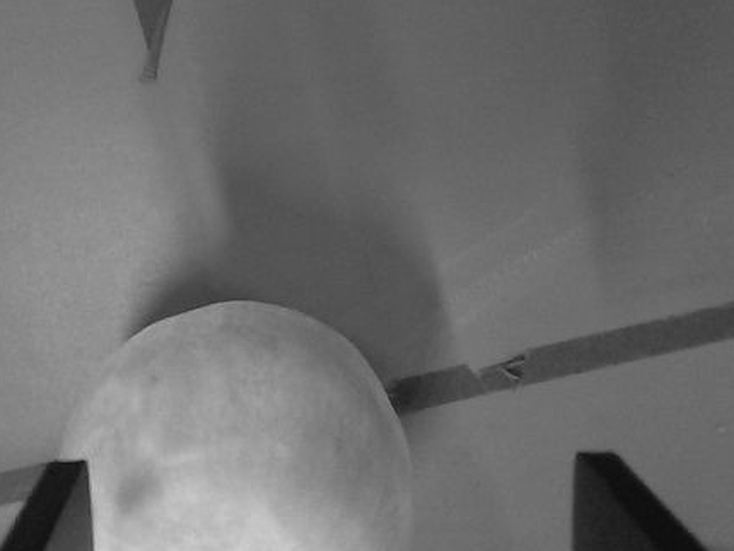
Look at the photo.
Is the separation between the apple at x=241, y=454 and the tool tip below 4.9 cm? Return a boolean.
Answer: True
